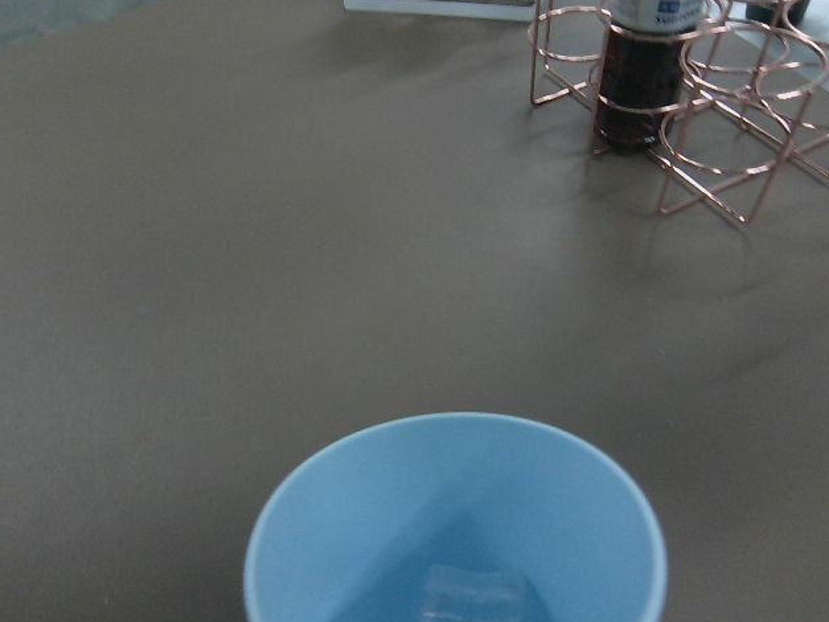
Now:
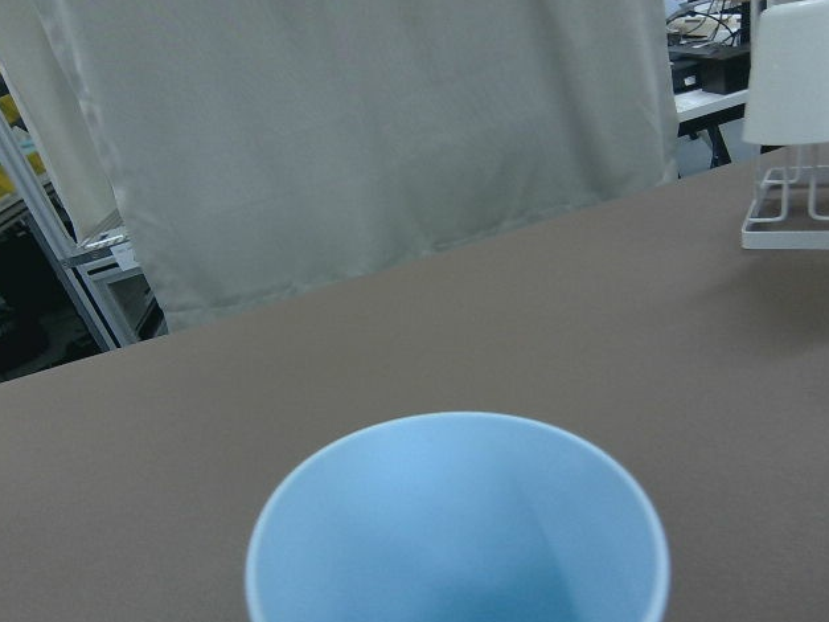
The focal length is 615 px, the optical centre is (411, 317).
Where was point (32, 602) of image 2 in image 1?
out of view
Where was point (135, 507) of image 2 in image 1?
out of view
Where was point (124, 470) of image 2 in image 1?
out of view
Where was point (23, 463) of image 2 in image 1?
out of view
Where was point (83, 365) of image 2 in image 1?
out of view
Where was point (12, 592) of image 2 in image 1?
out of view
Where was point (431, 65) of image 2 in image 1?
out of view
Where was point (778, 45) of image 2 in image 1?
out of view
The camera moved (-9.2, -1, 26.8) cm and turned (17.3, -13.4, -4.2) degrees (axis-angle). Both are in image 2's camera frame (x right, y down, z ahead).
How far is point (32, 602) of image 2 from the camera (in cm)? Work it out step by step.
In image 1: out of view, so can't triangulate
Depth ≈ 32.0 cm
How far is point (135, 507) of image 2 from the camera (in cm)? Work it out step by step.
In image 1: out of view, so can't triangulate
Depth ≈ 36.5 cm
